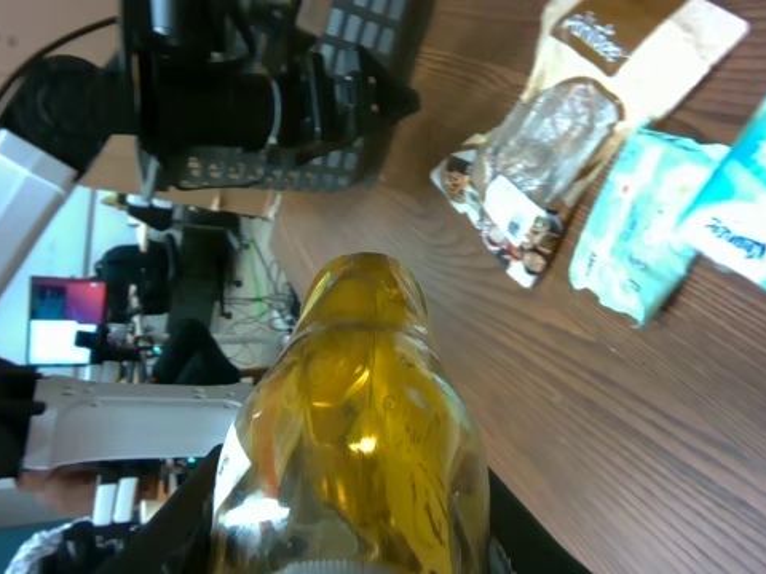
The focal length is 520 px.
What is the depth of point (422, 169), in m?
0.59
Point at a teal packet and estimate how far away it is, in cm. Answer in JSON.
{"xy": [631, 257], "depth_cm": 33.3}
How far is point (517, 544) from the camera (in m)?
0.08
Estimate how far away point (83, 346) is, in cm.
278.7
